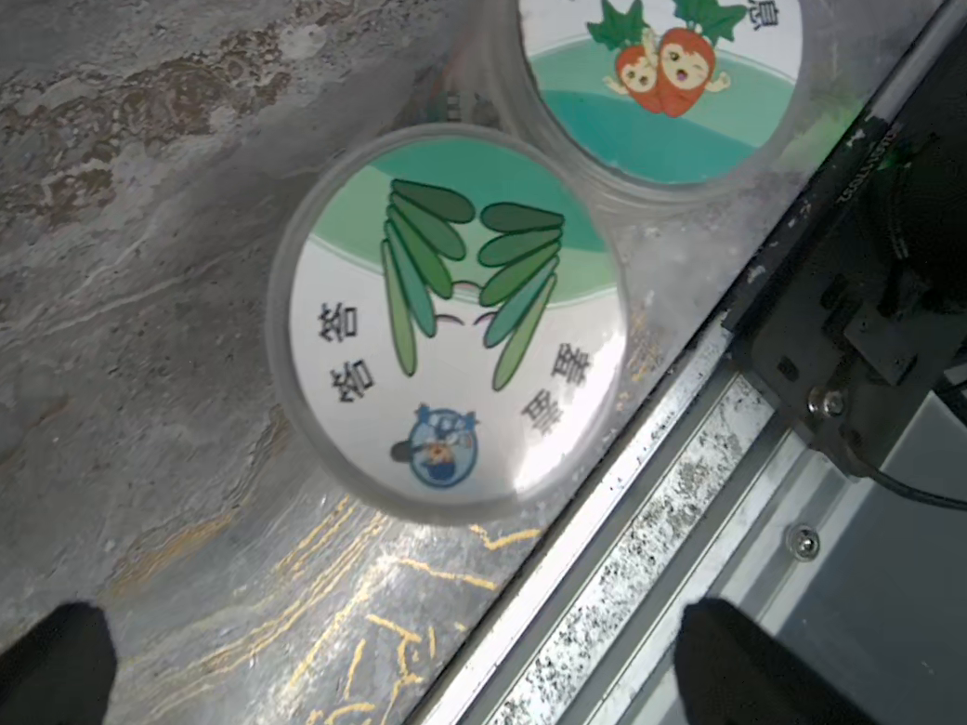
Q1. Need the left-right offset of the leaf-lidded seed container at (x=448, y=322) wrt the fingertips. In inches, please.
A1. right by 0.4

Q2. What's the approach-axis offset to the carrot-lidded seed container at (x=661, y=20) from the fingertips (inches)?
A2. 3.8

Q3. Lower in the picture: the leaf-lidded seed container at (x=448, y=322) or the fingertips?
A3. the fingertips

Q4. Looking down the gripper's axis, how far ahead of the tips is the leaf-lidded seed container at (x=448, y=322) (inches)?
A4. 2.2

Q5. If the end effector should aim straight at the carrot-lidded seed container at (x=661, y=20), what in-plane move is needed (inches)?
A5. right by 2.5; up by 2.9

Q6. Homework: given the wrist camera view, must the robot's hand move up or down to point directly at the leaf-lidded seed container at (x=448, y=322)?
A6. up

